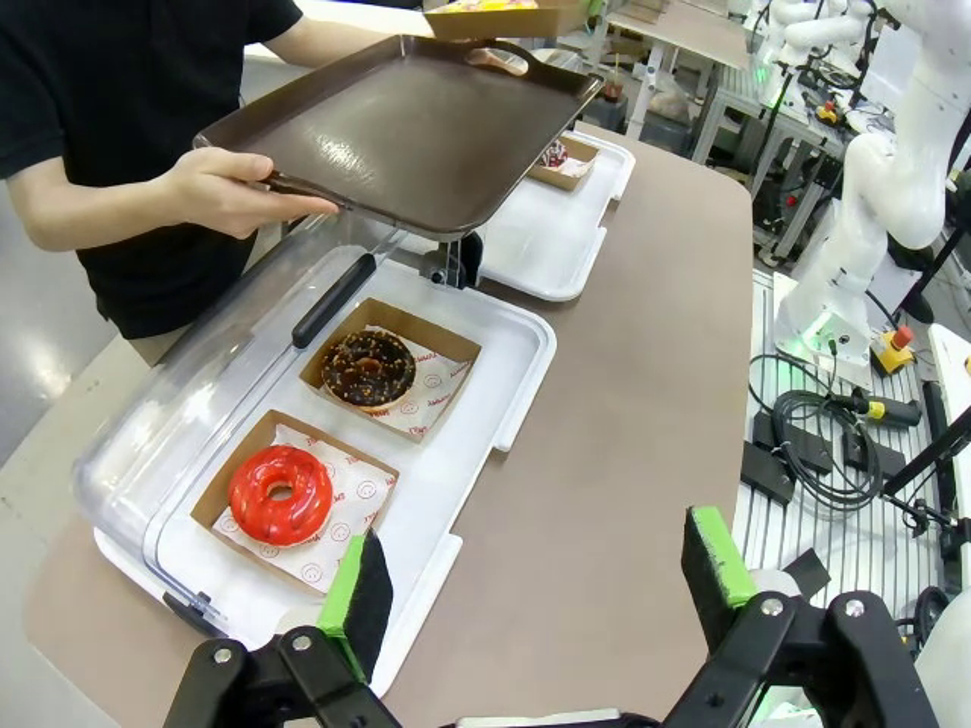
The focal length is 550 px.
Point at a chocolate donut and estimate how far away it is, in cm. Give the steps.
Location: (366, 367)
Endpoints: (323, 383), (410, 354)
Span in pixels = sqrt((410 - 323)^2 + (383 - 354)^2) = 92 px
True span: about 9.4 cm
Depth = focal length * true span / span in pixels = 550 * 9.4 / 92 = 56.2 cm
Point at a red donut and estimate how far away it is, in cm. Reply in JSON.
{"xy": [279, 492], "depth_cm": 44.6}
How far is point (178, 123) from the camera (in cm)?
50.2
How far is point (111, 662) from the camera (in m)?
0.347
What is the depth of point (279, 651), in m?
0.093
